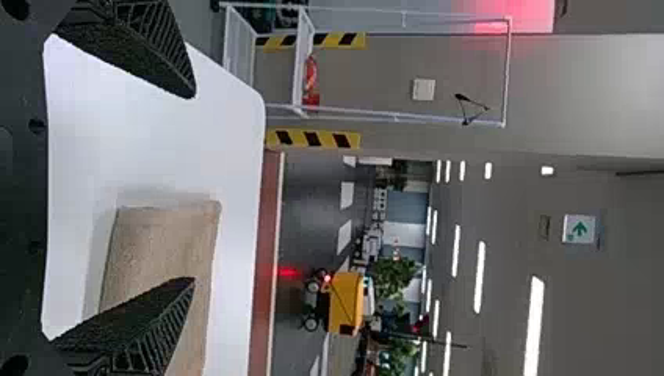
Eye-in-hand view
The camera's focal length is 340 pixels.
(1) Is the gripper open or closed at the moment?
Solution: The gripper is open, with its two black fingers well apart.
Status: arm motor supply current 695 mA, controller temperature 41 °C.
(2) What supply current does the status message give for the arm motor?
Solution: The arm motor supply current is given as 695 mA.
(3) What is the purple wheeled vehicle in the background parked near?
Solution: The wheeled vehicle is yellow rather than purple, and it is near some green plants.
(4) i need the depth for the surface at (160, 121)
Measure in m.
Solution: 0.33 m
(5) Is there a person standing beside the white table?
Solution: No, nobody is standing beside the white table.
